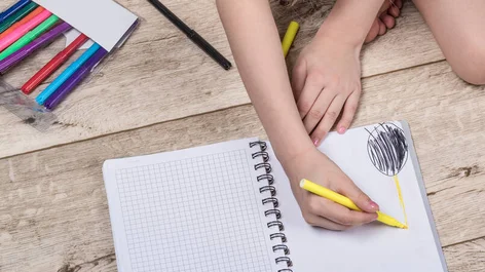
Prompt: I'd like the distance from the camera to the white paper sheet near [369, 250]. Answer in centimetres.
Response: 106.3

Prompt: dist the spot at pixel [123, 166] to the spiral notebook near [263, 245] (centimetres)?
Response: 16.7

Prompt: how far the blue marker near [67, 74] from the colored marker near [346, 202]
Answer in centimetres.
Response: 33.8

